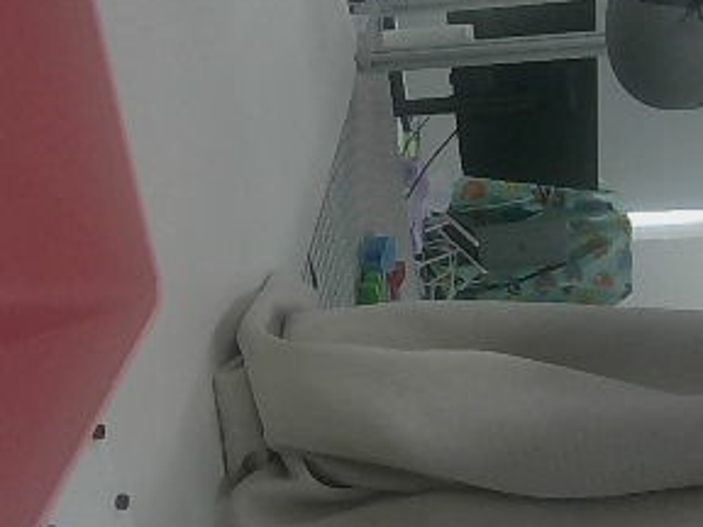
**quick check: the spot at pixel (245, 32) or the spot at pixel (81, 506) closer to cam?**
The spot at pixel (81, 506).

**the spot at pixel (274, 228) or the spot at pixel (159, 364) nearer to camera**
The spot at pixel (159, 364).

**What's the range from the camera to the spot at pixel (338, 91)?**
1590 millimeters.

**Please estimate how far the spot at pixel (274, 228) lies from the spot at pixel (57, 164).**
671 millimeters.

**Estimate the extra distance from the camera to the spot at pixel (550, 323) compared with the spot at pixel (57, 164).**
490 millimeters.

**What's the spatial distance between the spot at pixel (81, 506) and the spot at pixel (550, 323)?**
488 millimeters.

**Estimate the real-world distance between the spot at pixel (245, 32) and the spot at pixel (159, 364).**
414 millimeters.

